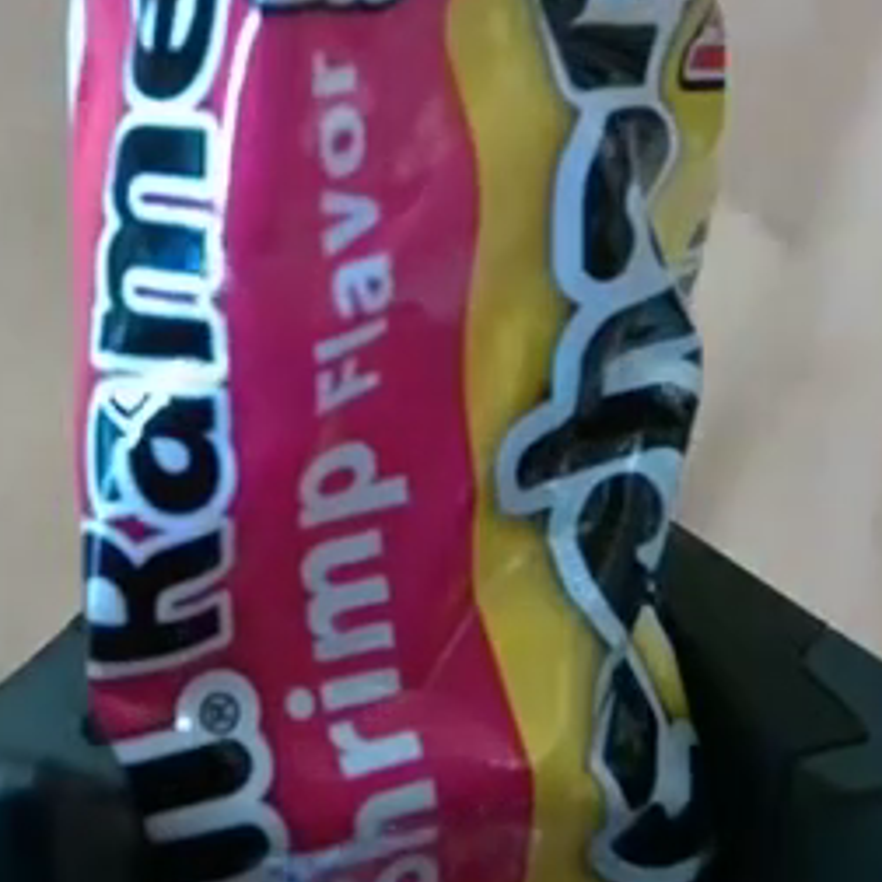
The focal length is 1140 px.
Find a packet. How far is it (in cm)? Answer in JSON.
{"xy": [400, 26], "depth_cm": 6.3}
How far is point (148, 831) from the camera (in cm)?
6.3
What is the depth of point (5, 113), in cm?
30.6
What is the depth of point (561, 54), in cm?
6.7
